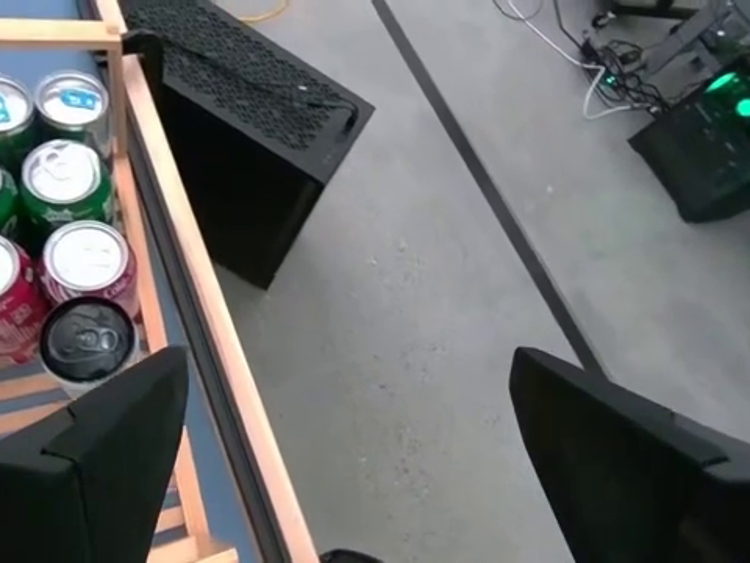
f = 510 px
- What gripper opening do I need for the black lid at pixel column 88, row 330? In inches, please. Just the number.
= 2.1
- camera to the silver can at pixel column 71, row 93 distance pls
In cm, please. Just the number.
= 38.2
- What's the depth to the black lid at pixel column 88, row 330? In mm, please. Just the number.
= 302
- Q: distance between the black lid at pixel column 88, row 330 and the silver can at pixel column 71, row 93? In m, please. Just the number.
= 0.196
